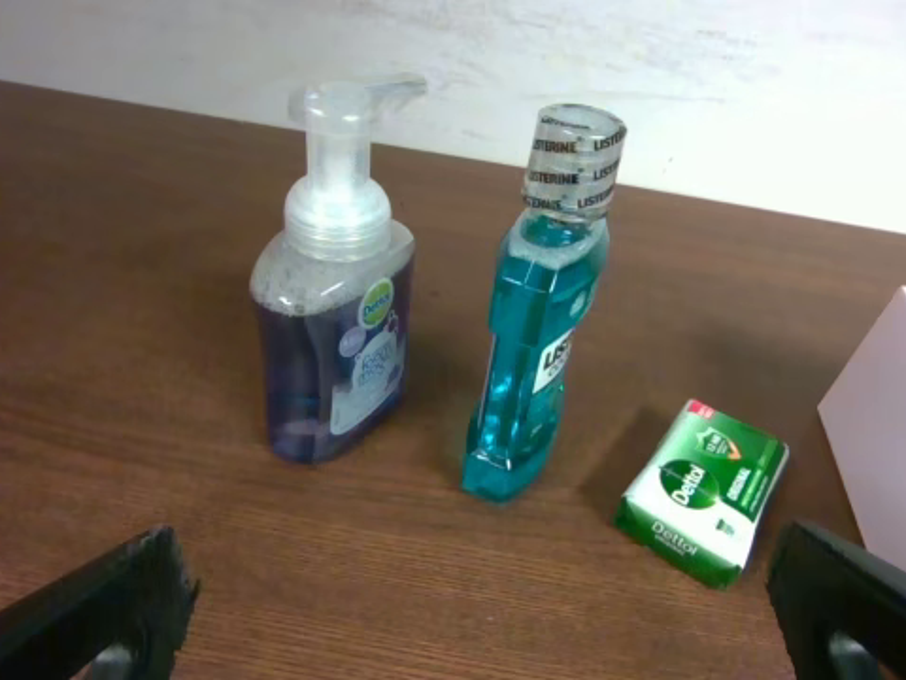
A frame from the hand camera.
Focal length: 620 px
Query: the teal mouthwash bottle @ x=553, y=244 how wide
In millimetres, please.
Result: 36 mm
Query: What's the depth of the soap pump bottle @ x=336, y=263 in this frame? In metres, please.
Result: 0.24 m
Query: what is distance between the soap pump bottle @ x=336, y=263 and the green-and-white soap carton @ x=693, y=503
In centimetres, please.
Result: 18 cm
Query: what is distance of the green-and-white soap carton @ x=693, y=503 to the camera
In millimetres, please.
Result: 273 mm
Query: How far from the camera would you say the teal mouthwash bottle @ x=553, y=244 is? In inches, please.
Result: 8 in
